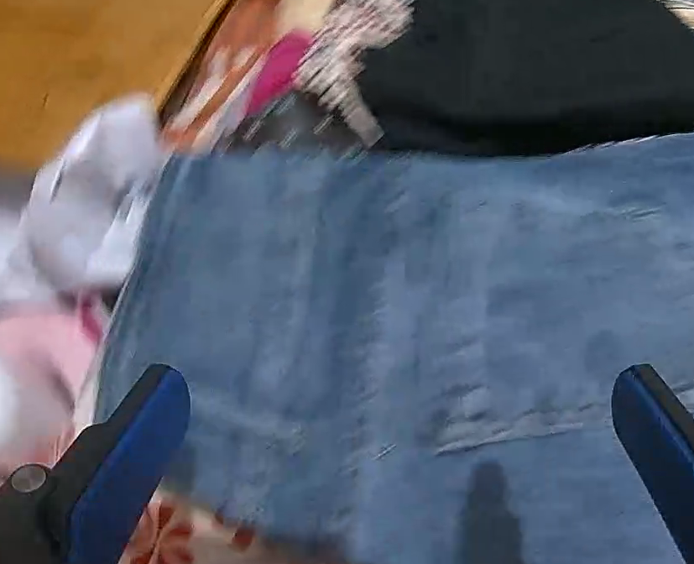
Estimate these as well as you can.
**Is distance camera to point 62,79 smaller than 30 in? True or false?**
True.

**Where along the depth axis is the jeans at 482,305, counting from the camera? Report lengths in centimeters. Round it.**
20 cm, roughly.

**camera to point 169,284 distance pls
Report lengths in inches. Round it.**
Around 8 in.

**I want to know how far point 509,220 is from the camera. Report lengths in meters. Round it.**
Approximately 0.22 m.

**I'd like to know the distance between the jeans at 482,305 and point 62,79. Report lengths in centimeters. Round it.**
About 37 cm.

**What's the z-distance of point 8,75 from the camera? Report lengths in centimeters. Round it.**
I'd estimate 35 cm.

